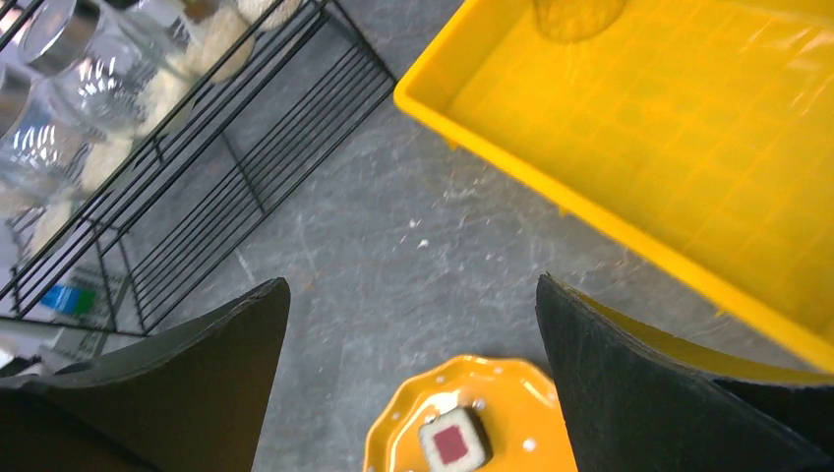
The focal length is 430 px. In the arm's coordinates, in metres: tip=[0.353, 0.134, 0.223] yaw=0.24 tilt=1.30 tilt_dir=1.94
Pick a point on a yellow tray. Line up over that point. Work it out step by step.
Yellow tray: pixel (658, 122)
Where the gripper would land: (533, 353)
Error right in the image ~ 0.120 m
Error up in the image ~ 0.174 m
Image right, in the arm's axes = (cos(yaw), sin(yaw)) = (cos(0.24), sin(0.24)) = (0.971, 0.238)
Image up, in the arm's axes = (-sin(yaw), cos(yaw)) = (-0.238, 0.971)
Move = error right * image right + error up * image up = 0.120 * (0.971, 0.238) + 0.174 * (-0.238, 0.971) = (0.075, 0.198) m
Target = tip + move = (0.353, 0.134) + (0.075, 0.198) = (0.428, 0.332) m
Distance to move = sqrt(0.075**2 + 0.198**2) = 0.212 m
Lined up before moving (within 0.02 m)? 0.212 >= 0.02, so no
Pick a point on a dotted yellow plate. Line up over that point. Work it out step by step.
Dotted yellow plate: pixel (502, 387)
Where the gripper would land: (533, 353)
Error right in the image ~ -0.024 m
Error up in the image ~ -0.025 m
Image right, in the arm's axes = (cos(yaw), sin(yaw)) = (cos(0.24), sin(0.24)) = (0.971, 0.238)
Image up, in the arm's axes = (-sin(yaw), cos(yaw)) = (-0.238, 0.971)
Move = error right * image right + error up * image up = -0.024 * (0.971, 0.238) + (-0.025) * (-0.238, 0.971) = (-0.017, -0.030) m
Target = tip + move = (0.353, 0.134) + (-0.017, -0.030) = (0.336, 0.104) m
Distance to move = sqrt((-0.017)**2 + (-0.030)**2) = 0.034 m
Lined up before moving (within 0.02 m)? 0.034 >= 0.02, so no
